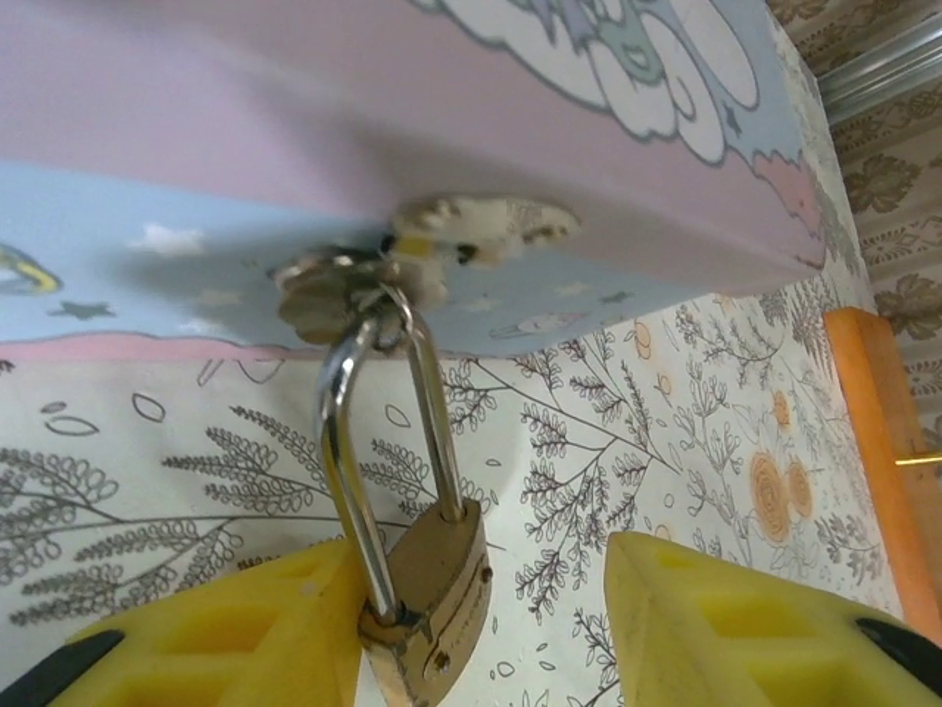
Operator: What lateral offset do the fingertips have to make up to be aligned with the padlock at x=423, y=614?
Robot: Left by 1.0 cm.
